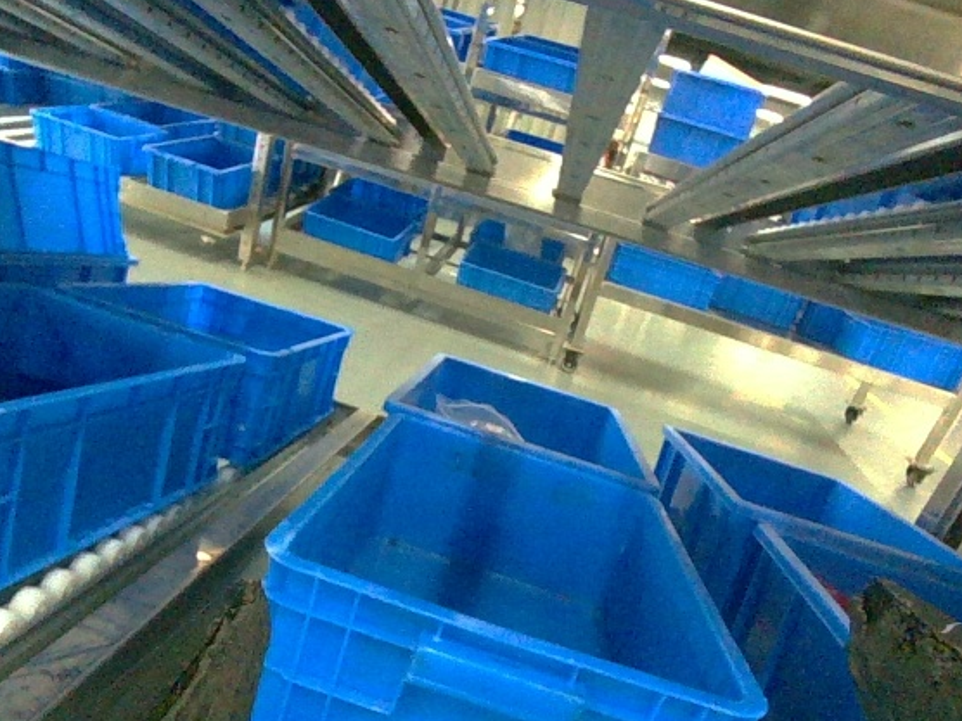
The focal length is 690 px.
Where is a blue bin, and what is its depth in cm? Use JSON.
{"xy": [291, 350], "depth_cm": 92.8}
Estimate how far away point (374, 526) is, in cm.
80.5
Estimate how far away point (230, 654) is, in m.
0.10
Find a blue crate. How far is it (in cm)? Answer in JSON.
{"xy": [476, 664], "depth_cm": 38.7}
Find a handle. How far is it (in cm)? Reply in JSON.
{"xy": [507, 687], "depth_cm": 39.3}
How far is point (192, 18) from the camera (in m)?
0.65
